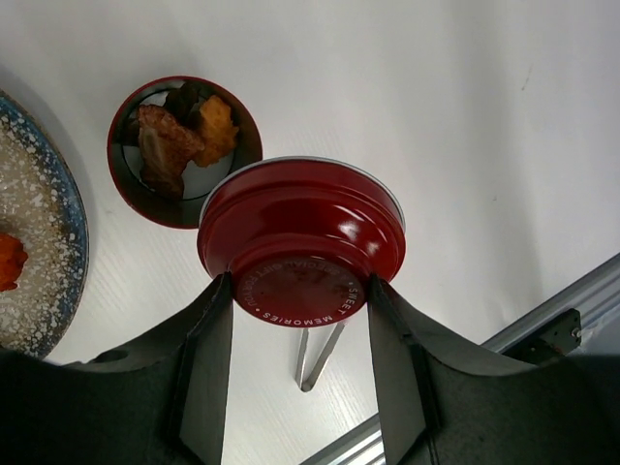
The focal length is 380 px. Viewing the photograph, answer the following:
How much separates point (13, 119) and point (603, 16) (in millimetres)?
572

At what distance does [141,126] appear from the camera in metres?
0.240

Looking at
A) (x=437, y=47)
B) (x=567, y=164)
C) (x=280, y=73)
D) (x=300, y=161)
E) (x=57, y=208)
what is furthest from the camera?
(x=567, y=164)

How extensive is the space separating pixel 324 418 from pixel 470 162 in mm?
329

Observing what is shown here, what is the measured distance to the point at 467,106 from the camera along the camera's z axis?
38.5cm

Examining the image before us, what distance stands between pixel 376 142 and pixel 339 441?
0.350 metres

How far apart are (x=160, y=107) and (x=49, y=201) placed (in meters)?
0.111

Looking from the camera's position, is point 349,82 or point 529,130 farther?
point 529,130

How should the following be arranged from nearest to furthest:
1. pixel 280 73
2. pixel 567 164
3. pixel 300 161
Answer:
1. pixel 300 161
2. pixel 280 73
3. pixel 567 164

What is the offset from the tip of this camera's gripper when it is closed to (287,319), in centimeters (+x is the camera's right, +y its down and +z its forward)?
(-0.8, 1.5, 0.6)

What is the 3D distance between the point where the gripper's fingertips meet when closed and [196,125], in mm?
152

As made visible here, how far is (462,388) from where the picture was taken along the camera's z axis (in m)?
0.060

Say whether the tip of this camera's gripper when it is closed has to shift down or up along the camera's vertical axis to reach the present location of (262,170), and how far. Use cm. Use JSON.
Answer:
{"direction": "up", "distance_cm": 4.2}

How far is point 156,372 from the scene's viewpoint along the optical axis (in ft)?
0.213

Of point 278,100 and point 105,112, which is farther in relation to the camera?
point 278,100

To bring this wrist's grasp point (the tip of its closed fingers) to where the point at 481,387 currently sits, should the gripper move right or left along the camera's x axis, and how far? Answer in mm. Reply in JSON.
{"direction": "right", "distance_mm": 26}

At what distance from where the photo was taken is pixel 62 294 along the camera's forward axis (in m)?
0.282

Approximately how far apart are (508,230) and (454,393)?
449 mm

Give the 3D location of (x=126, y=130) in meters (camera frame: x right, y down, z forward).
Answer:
(-0.118, -0.067, 0.238)

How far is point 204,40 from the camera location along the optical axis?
0.283 m

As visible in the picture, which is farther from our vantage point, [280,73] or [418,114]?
[418,114]

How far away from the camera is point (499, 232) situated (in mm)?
451

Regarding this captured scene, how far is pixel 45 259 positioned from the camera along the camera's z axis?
10.90 inches

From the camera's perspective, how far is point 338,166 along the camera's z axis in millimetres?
131

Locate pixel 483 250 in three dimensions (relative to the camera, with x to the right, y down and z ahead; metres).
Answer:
(0.206, 0.017, 0.450)

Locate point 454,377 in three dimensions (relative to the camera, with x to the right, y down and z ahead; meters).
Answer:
(0.024, 0.024, 0.063)

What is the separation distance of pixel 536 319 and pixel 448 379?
0.549 metres
